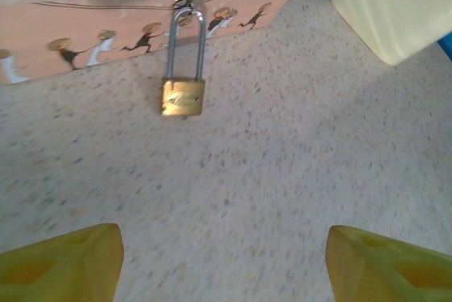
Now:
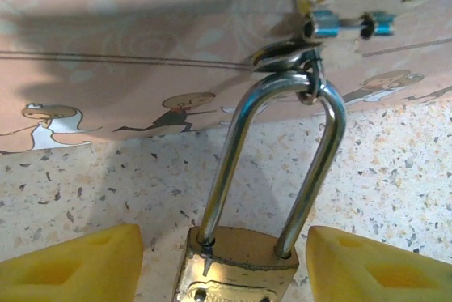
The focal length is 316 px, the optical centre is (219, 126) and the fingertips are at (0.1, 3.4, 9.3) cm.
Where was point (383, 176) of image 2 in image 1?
[239, 62]
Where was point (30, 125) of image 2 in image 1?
[94, 44]
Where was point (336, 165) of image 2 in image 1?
[217, 59]
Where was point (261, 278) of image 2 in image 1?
[192, 86]
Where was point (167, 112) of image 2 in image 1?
[143, 36]
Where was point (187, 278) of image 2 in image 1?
[166, 93]
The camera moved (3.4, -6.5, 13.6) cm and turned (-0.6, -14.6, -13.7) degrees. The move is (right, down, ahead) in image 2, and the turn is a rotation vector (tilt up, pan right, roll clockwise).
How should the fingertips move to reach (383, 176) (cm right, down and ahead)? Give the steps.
Match in image 1: (239, 62)
Lens distortion: small
Corrected for the turn = (239, 62) rotated by (0.6, 14.6, 13.7) degrees = (339, 72)
Parallax in y = 72 - 176 = -104 px
Pixels from centre = 72 - 126 = -54 px
Depth = (focal length * move down - pixels from centre * move ahead) / parallax = (316 * (-6.5) - (-54) * 13.6) / (-104) = (-2054 - (-734.4)) / (-104) = -1319.6 / (-104) = 12.7 cm
Right of the camera = (x - centre x) * depth / focal length = (383 - 219) * 12.7 / 316 = 6.6 cm
Down from the camera = (y - centre y) * depth / focal length = (176 - 126) * 12.7 / 316 = 2.0 cm
Offset = (right, down, depth) - fingertips = (6.6, 2.0, 12.7) - (0.1, 3.4, 9.3) = (6.5, -1.4, 3.4) cm
Between the fingers? no
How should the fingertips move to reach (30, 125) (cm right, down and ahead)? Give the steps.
Match in image 1: (94, 44)
Lens distortion: small
Corrected for the turn = (94, 44) rotated by (0.6, 14.6, 13.7) degrees = (201, 29)
Parallax in x = 201 - 30 = 171 px
Pixels from centre = 201 - 219 = -18 px
Depth = (focal length * move right - pixels from centre * move ahead) / parallax = (316 * 3.4 - (-18) * 13.6) / 171 = (1074.4 - (-244.8)) / 171 = 1319.2 / 171 = 7.7 cm
Right of the camera = (x - centre x) * depth / focal length = (30 - 219) * 7.7 / 316 = -4.6 cm
Down from the camera = (y - centre y) * depth / focal length = (125 - 126) * 7.7 / 316 = 0.0 cm
Offset = (right, down, depth) - fingertips = (-4.6, 0.0, 7.7) - (0.1, 3.4, 9.3) = (-4.7, -3.4, -1.6) cm
Between the fingers? no
